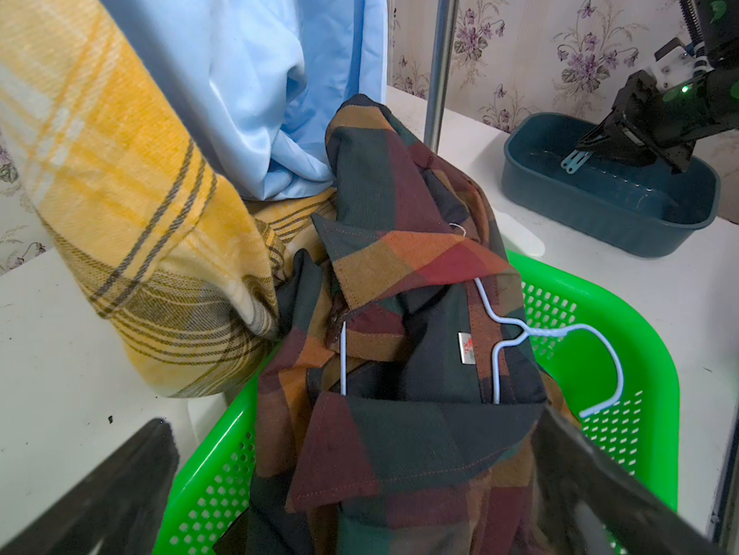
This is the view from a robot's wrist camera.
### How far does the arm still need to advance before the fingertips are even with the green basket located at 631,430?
10.9 centimeters

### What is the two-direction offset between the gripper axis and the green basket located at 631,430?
19.4 centimeters to the right; 15.0 centimeters down

